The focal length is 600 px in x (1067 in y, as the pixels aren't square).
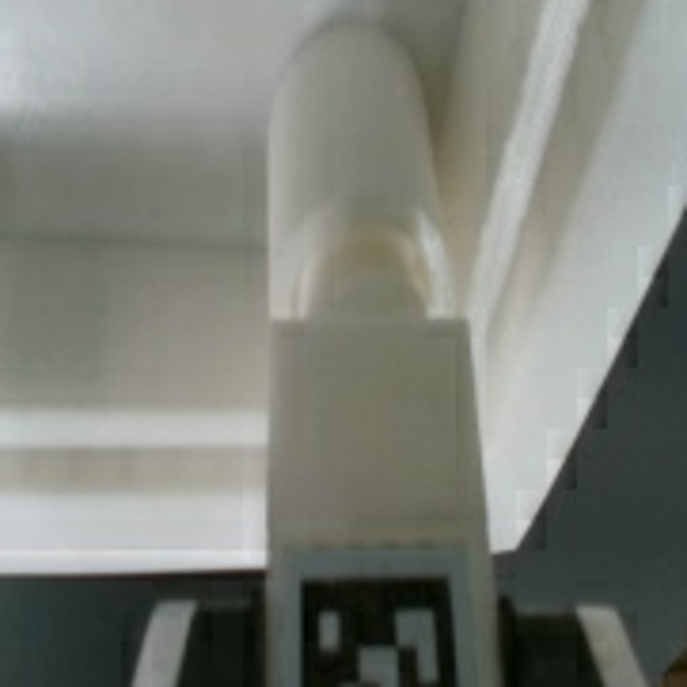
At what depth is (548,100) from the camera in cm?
9.3

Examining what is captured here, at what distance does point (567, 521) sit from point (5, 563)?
0.174m

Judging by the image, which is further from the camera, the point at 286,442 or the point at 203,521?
the point at 203,521

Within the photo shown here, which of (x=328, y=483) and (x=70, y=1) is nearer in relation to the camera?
(x=328, y=483)

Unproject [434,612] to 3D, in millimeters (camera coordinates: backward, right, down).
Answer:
(-69, 10, 17)

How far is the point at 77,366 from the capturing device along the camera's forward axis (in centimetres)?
12.1

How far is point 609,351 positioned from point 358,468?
70mm

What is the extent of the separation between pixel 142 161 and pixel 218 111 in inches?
0.68

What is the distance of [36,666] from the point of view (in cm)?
22.9

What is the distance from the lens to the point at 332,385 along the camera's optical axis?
75mm

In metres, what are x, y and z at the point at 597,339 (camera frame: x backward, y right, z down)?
(-0.118, 0.050, 0.000)

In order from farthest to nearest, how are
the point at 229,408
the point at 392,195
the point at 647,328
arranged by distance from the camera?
the point at 647,328
the point at 229,408
the point at 392,195

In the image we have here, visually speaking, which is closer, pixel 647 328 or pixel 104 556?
pixel 104 556

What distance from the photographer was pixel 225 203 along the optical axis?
12.9 centimetres

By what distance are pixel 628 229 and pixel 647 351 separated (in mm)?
78

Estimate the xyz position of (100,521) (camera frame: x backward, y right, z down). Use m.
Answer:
(-0.131, -0.053, 0.022)

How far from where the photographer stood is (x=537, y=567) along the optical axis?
228 mm

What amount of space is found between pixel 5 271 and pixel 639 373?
165 mm

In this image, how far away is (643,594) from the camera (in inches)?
9.74

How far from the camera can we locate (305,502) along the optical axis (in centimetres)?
7.1

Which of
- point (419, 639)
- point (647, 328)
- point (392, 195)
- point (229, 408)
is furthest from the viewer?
point (647, 328)

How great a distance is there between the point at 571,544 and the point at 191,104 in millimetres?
169

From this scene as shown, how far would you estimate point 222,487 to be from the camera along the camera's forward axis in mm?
130
